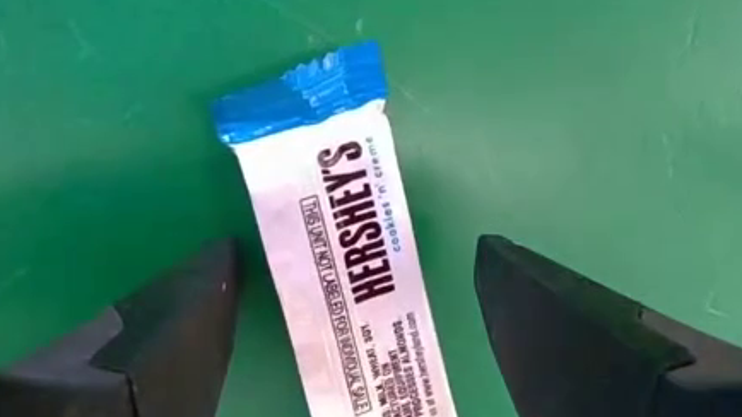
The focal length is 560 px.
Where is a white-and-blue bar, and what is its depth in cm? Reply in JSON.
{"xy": [349, 284], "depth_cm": 10.3}
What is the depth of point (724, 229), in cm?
13.2
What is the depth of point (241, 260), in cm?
10.6
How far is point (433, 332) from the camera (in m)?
0.111
